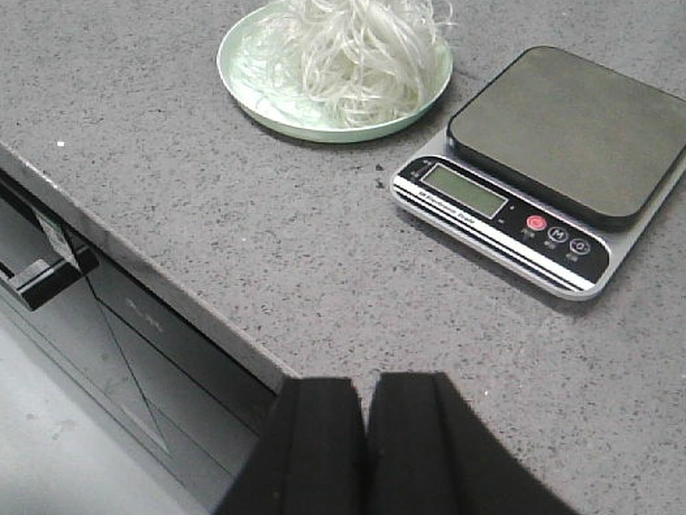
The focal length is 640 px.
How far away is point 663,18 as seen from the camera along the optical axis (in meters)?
0.591

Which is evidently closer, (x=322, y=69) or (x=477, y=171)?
(x=477, y=171)

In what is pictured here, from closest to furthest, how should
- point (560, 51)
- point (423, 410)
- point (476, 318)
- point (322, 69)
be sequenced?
point (423, 410) → point (476, 318) → point (322, 69) → point (560, 51)

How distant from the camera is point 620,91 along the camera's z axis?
45.6cm

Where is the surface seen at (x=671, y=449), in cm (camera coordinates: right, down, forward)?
(16.7, 9.8, 33.0)

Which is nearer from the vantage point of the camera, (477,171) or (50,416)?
(477,171)

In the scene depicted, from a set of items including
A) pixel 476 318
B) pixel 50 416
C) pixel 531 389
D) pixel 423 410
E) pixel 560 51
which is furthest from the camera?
pixel 50 416

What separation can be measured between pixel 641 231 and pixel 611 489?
16.0cm

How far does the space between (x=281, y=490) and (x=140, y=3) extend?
1.938ft

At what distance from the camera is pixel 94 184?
44.0cm

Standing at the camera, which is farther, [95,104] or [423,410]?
[95,104]

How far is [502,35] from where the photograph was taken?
1.856 feet

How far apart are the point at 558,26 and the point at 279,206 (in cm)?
32.9

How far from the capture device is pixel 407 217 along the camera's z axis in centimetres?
42.6

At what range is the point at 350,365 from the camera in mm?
355

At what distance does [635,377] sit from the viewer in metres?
0.355

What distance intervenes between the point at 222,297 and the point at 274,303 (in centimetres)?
3.1

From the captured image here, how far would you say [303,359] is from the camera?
35.7 centimetres

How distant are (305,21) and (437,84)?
10.7 centimetres

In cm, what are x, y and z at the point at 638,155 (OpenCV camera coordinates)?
(19.1, -6.6, 41.5)

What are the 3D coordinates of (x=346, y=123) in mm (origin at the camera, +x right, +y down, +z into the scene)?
(2, -97, 463)

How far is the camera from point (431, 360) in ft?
1.176

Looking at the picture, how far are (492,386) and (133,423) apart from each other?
2.851 ft
